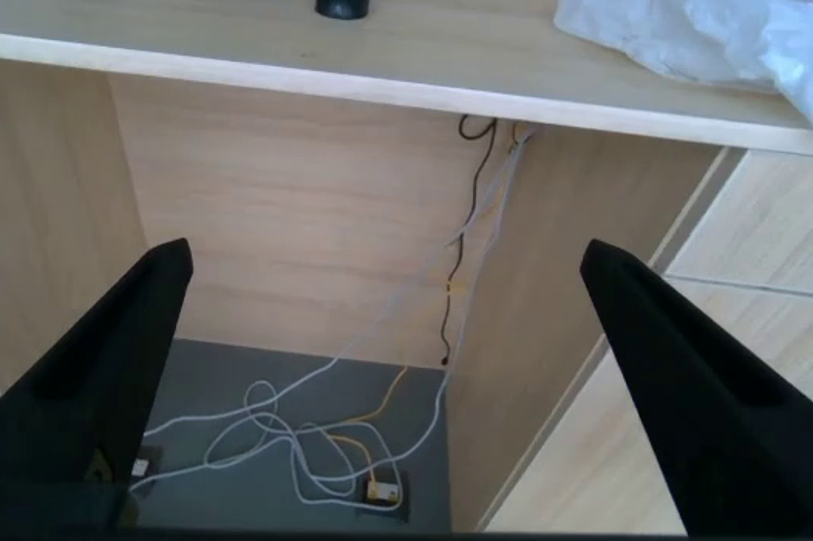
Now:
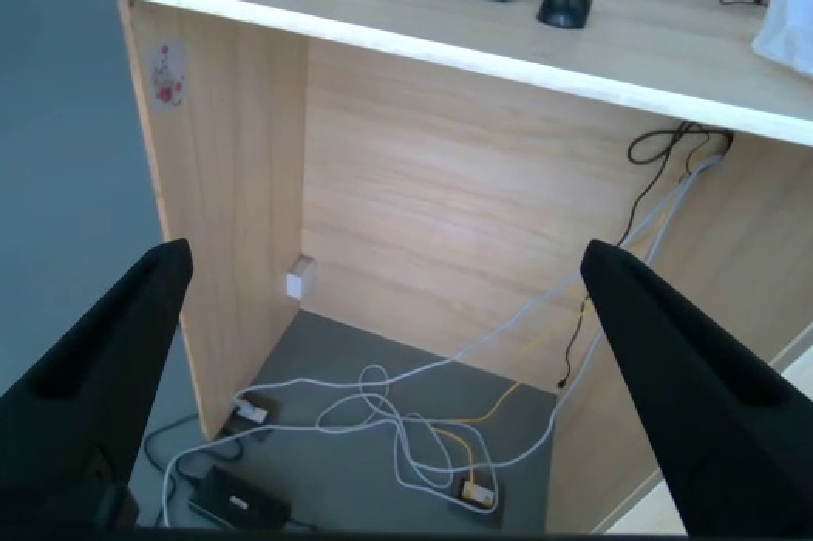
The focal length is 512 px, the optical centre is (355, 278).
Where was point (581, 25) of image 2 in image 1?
[363, 14]
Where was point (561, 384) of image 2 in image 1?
[445, 361]
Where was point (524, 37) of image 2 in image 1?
[300, 35]
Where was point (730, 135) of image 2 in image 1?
hidden
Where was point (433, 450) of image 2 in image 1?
[332, 458]
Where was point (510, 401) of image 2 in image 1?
[401, 387]
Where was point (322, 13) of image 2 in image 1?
[38, 31]
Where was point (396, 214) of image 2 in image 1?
[246, 223]
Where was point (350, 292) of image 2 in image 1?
[218, 312]
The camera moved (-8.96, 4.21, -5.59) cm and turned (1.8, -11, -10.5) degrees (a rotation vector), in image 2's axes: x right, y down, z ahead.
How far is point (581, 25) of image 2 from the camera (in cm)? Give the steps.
Match in image 1: (363, 14)
Lens distortion: small
Without the rotation = (363, 14) rotated by (-1.8, 11, 10.5) degrees = (509, 41)
Disparity in x = 509 − 581 = -72 px
Pixels from centre = 509 − 355 = 154 px
Depth = (focal length × move right − pixels from centre × move ahead) / disparity = (512 × (-8.96) − 154 × (-5.59)) / (-72) = (-4587.52 − (-860.86)) / (-72) = -3726.66 / (-72) = 51.8 cm
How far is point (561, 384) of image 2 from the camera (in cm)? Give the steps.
Match in image 1: (445, 361)
Lens distortion: small
Without the rotation = (445, 361) rotated by (-1.8, 11, 10.5) degrees = (532, 408)
Disparity in x = 532 − 561 = -29 px
Pixels from centre = 532 − 355 = 177 px
Depth = (focal length × move right − pixels from centre × move ahead) / disparity = (512 × (-8.96) − 177 × (-5.59)) / (-29) = (-4587.52 − (-989.43)) / (-29) = -3598.09 / (-29) = 124.1 cm
